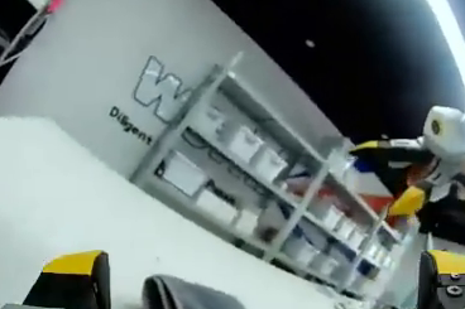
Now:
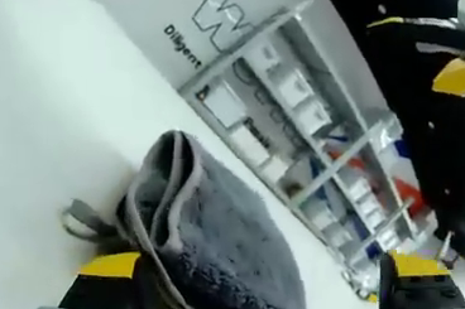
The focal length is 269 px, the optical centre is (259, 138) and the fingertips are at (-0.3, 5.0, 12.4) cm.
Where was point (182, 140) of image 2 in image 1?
[163, 286]
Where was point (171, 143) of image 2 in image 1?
[156, 289]
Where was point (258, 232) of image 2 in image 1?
out of view
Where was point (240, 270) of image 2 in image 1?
out of view
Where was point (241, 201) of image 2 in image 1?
out of view
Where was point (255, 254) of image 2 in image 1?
out of view
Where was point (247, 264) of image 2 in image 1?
out of view
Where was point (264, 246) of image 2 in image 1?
out of view
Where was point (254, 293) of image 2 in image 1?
out of view
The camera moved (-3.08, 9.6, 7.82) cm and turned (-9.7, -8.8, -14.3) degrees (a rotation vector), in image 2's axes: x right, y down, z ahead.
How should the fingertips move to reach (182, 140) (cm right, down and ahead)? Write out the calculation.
In image 1: (163, 286)
Lens distortion: too large to triangulate
Depth by eye ≈ 20.9 cm
Right of the camera ≈ -6.2 cm
Down from the camera ≈ 0.2 cm
Offset = (right, down, depth) - fingertips = (-6.2, 0.2, 20.9) - (-0.3, 5.0, 12.4) = (-5.9, -4.8, 8.5) cm
Between the fingers? no
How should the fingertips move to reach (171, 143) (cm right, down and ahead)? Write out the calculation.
In image 1: (156, 289)
Lens distortion: too large to triangulate
Depth by eye ≈ 21.3 cm
Right of the camera ≈ -7.3 cm
Down from the camera ≈ 0.4 cm
Offset = (right, down, depth) - fingertips = (-7.3, 0.4, 21.3) - (-0.3, 5.0, 12.4) = (-7.0, -4.6, 8.9) cm
Between the fingers? no
